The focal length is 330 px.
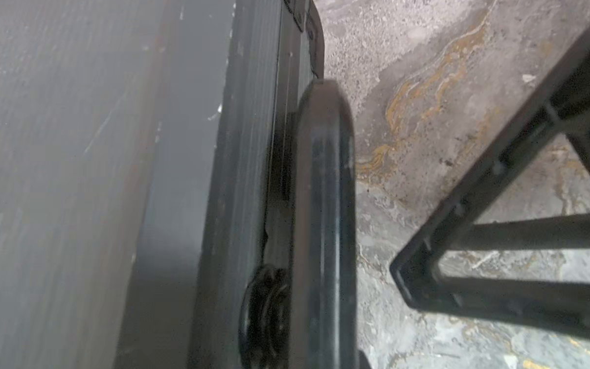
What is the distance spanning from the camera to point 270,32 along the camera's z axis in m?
0.119

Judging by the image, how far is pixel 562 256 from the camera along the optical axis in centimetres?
15.1

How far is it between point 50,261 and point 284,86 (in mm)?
88

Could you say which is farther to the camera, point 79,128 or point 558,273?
point 558,273

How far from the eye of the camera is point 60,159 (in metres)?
0.112

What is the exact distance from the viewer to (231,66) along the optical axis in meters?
0.099

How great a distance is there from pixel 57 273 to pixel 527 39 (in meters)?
0.249

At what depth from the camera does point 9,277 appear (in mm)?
106

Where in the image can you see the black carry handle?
(323, 235)

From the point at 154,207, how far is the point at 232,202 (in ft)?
0.062

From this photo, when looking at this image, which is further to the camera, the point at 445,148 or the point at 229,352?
the point at 445,148

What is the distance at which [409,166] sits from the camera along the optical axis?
186mm

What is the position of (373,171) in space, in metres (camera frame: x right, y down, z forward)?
(0.047, -0.007, 0.193)

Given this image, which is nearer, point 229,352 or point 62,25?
point 229,352

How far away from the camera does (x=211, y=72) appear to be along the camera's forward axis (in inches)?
3.80

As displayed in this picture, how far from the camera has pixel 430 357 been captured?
157 millimetres

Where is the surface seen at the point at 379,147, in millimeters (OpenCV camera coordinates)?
(52, -21, 195)

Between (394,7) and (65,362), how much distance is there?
0.243m
